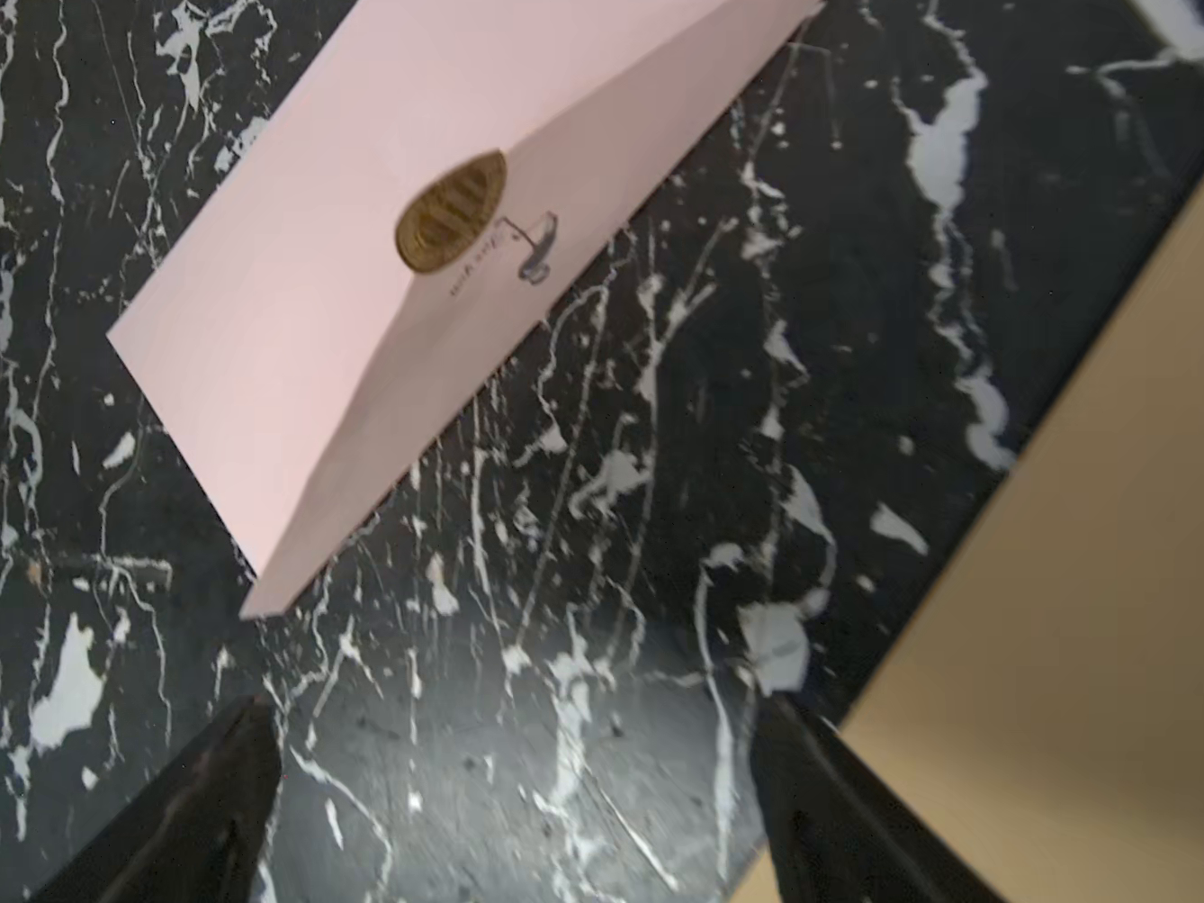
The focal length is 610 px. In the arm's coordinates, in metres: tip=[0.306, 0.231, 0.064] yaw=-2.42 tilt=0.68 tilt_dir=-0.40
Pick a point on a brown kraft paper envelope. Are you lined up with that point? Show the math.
Brown kraft paper envelope: at (1173, 486)
Going straight down, the gripper lands at: (595, 633)
Gap right in the picture ≈ 0.112 m
Gap up in the picture ≈ 0.033 m
Picture right, in the arm's axes = (cos(yaw), sin(yaw)) = (cos(-2.42), sin(-2.42)) = (-0.751, -0.661)
Picture up, in the arm's axes = (-sin(yaw), cos(yaw)) = (0.661, -0.751)
Move = gap right × picture right + gap up × picture up = 0.112 × (-0.751, -0.661) + 0.033 × (0.661, -0.751) = (-0.062, -0.099) m
New position = tip + move = (0.306, 0.231) + (-0.062, -0.099) = (0.244, 0.132) m
Length of the move = √((-0.062)² + (-0.099)²) = 0.117 m
Lined up (within 0.02 m)? 0.117 ≥ 0.02, so no
